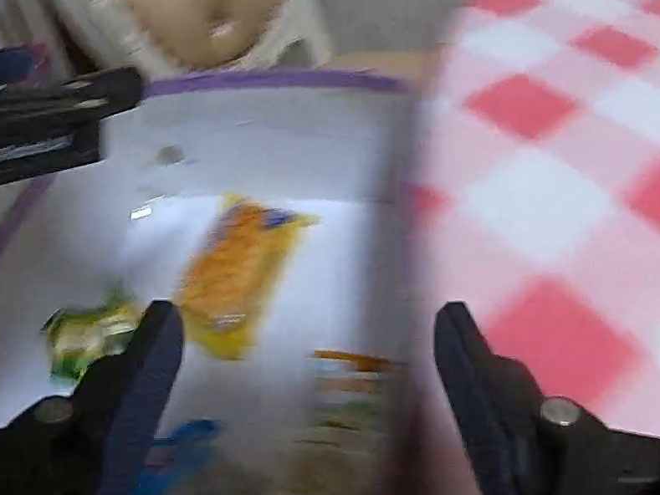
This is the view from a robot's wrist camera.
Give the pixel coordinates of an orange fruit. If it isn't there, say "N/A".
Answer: N/A
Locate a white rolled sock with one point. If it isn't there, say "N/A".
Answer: N/A
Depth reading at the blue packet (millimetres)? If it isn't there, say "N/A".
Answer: 253
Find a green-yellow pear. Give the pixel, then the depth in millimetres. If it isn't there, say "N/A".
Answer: N/A
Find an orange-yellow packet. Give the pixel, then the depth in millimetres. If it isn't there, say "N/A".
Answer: 235,268, 339 mm
